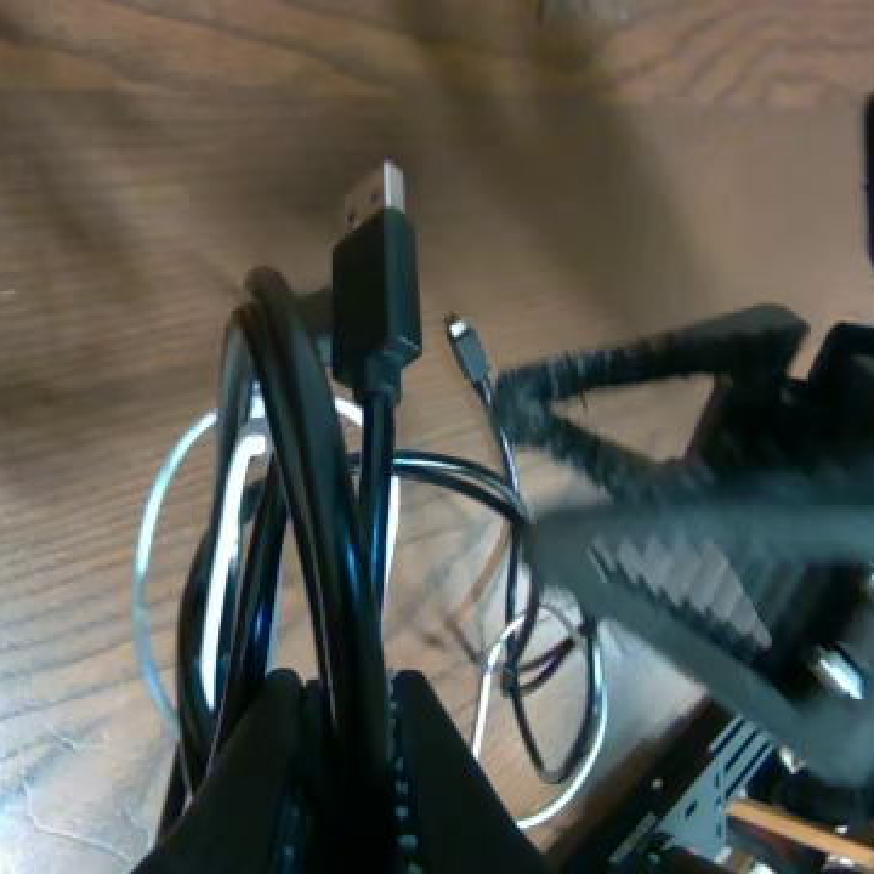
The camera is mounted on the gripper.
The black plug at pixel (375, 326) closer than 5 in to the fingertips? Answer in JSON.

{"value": true}

